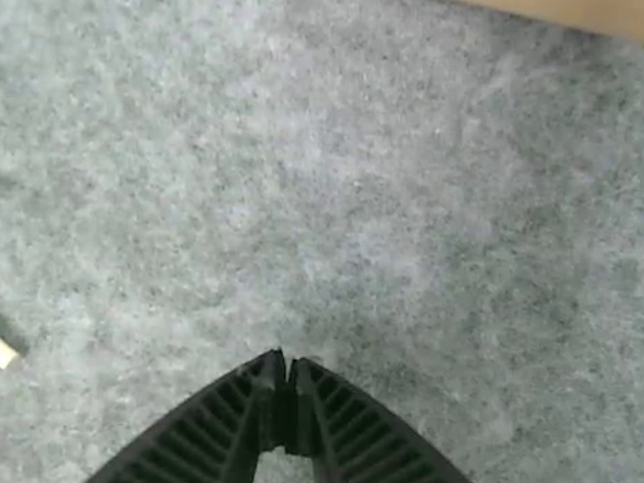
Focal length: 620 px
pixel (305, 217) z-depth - 13.7 cm
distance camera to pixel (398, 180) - 13.8 cm
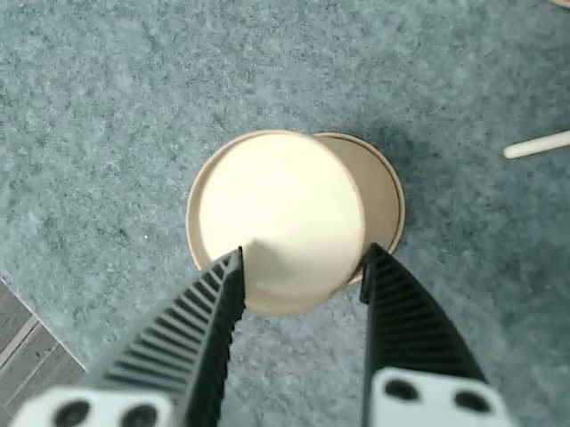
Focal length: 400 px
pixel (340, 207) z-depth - 12.4 cm
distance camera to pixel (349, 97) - 17.7 cm
